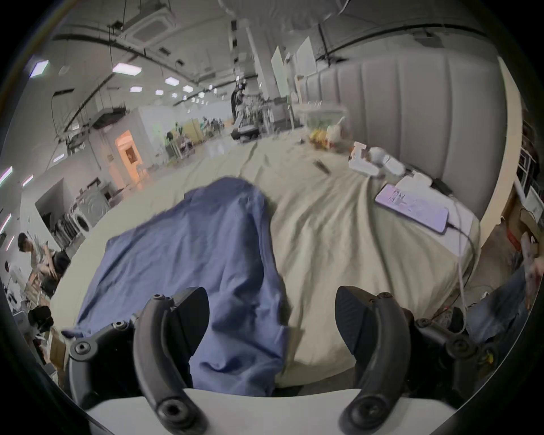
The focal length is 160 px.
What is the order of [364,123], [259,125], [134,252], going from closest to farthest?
1. [134,252]
2. [364,123]
3. [259,125]

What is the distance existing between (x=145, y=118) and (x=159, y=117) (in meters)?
0.688

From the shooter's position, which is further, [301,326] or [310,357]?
[301,326]

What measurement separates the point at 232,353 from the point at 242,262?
5.35 inches

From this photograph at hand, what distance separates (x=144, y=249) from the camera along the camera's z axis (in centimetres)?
35.5

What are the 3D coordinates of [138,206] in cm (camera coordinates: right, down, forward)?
(-72.2, -6.1, 67.3)

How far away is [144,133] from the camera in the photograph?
4.659 meters

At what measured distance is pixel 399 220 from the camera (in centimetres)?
23.5

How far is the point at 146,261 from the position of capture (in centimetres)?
31.3

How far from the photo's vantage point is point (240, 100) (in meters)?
3.253

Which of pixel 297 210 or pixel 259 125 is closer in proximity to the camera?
pixel 297 210

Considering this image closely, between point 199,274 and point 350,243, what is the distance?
0.860ft

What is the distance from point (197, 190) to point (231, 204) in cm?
15.0

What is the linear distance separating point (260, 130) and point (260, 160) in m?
3.877

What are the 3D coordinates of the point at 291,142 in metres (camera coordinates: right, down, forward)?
(0.097, -0.381, 0.751)

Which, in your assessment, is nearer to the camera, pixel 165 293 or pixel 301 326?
pixel 301 326

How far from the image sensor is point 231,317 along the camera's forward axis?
0.180 m

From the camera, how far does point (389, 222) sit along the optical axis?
0.788 feet

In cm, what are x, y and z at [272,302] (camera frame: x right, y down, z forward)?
(0.1, 11.1, 19.3)

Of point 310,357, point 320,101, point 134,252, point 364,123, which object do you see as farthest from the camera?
point 320,101

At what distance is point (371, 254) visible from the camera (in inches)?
8.15

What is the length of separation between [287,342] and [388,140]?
59.4 cm

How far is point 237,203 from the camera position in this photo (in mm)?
378
